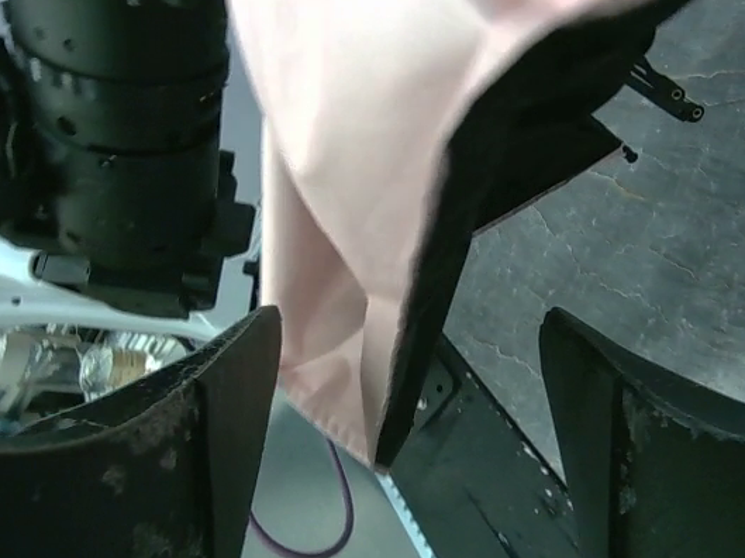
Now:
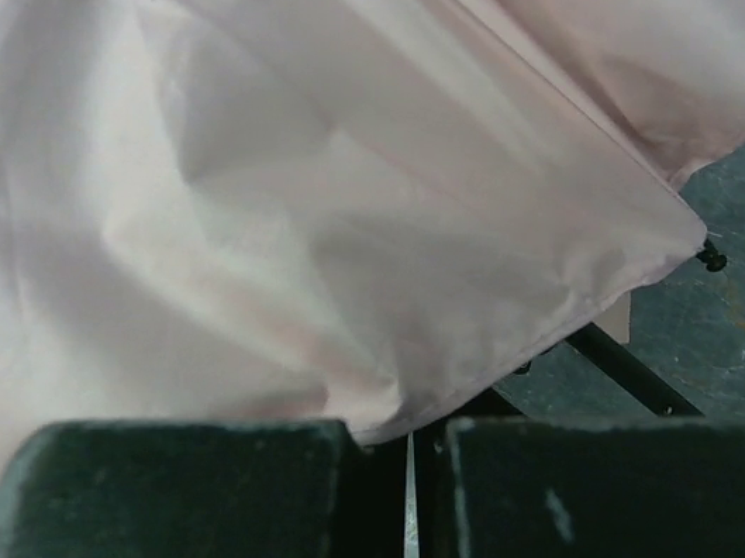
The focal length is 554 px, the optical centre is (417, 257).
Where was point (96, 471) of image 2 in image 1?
on the gripper
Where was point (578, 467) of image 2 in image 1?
on the gripper
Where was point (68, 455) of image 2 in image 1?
on the gripper
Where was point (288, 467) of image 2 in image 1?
on the gripper
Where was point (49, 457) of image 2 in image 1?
on the gripper
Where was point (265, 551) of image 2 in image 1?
on the gripper
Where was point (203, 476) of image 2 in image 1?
on the gripper
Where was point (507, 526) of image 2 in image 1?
on the gripper
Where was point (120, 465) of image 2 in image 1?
on the gripper
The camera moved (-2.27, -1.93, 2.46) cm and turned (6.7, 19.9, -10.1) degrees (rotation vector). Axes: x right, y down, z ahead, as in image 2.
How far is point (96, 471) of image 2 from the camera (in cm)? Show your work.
In image 1: it moves with the camera, so can't triangulate
Estimated depth ≈ 3.2 cm
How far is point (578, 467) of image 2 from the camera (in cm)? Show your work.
In image 1: it moves with the camera, so can't triangulate
Estimated depth ≈ 3.2 cm
